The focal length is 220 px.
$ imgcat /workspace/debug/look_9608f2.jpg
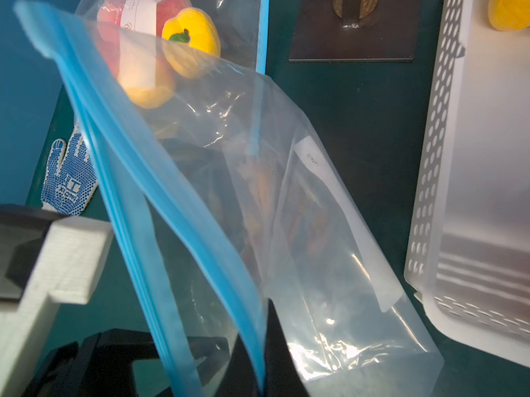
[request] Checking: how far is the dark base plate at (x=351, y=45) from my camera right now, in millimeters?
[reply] Estimated at 269 mm.
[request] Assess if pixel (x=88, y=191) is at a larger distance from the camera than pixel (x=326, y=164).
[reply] Yes.
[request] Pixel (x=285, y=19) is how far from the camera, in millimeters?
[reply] The camera is 302 mm from pixel (x=285, y=19).
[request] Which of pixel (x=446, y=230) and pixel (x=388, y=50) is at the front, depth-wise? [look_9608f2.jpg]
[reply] Pixel (x=446, y=230) is in front.
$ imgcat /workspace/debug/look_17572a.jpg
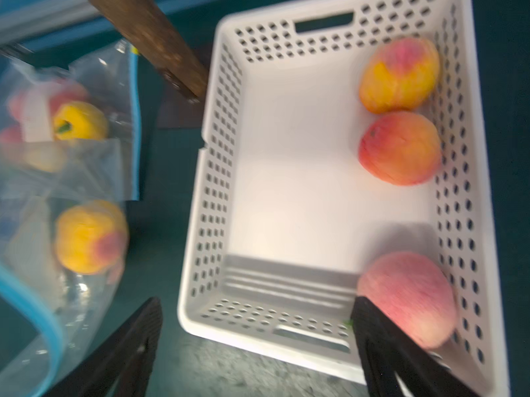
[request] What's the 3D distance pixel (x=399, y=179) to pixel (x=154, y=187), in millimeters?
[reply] Somewhere around 351 mm.
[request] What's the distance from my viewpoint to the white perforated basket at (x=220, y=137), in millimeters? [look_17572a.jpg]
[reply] Somewhere near 272 mm.
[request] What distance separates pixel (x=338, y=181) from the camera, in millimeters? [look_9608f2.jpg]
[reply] I'd say 254 mm.
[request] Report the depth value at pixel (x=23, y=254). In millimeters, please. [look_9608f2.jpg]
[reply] About 73 mm from the camera.
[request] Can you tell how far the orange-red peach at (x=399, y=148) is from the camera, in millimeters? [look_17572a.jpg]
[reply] About 223 mm from the camera.
